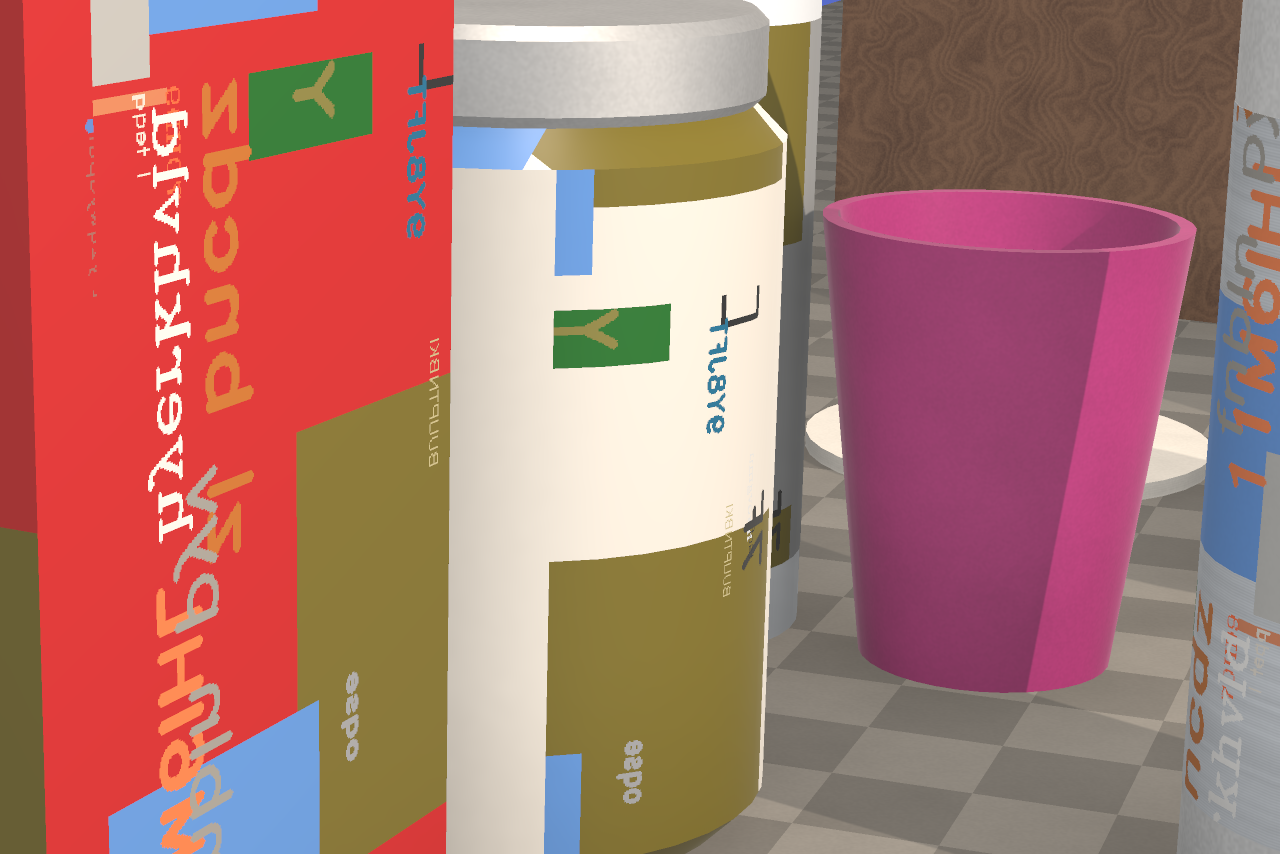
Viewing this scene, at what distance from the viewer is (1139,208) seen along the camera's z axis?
0.55 m

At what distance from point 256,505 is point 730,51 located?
0.12 meters

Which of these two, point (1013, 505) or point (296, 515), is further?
point (1013, 505)

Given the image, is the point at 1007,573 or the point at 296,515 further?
the point at 1007,573

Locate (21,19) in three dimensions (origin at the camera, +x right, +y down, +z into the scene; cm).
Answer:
(-6.3, -4.1, 28.1)

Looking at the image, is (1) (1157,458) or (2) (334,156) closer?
(2) (334,156)

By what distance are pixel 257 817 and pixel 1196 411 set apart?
0.46 metres

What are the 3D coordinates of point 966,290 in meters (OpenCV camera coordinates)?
(0.059, -0.025, 0.499)

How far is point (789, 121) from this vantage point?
0.53 metres

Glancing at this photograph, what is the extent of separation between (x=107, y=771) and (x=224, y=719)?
2.4 centimetres

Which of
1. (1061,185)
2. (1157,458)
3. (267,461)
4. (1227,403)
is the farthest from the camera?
(1061,185)

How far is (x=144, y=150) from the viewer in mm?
303

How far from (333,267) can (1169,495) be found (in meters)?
0.37

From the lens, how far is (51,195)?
0.29m

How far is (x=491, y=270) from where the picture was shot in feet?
1.32

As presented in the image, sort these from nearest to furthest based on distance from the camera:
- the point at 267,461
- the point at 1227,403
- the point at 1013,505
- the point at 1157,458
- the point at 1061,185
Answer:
the point at 267,461 < the point at 1227,403 < the point at 1013,505 < the point at 1157,458 < the point at 1061,185

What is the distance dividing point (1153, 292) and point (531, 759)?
0.524 feet

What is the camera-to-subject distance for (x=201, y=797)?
330 mm

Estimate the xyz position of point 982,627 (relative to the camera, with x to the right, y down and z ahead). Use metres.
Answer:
(0.064, 0.038, 0.521)

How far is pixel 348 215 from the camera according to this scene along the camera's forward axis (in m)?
0.34

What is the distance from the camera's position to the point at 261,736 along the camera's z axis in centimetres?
34.1

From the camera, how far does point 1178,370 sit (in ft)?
2.64

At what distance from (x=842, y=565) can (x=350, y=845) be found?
0.26 m
